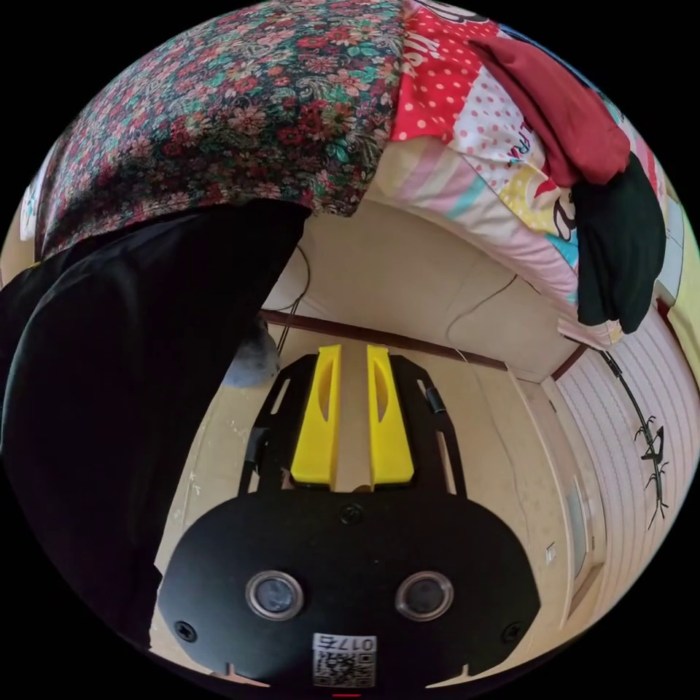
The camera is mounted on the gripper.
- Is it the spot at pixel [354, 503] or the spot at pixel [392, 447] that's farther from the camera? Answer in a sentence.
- Between the spot at pixel [354, 503] and the spot at pixel [392, 447], the one lying at greater depth is the spot at pixel [392, 447].
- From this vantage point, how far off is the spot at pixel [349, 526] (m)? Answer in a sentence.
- The spot at pixel [349, 526] has a depth from the camera of 0.040 meters.
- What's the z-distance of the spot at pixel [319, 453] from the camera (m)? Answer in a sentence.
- The distance from the camera to the spot at pixel [319, 453] comes out to 0.064 meters.
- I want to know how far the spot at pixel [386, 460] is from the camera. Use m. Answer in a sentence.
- From where the picture was taken, the spot at pixel [386, 460] is about 0.063 meters away.
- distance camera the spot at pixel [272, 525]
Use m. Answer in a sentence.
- The spot at pixel [272, 525] has a depth from the camera of 0.039 meters.
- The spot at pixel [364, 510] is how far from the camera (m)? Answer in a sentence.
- The distance from the camera to the spot at pixel [364, 510] is 0.044 meters.
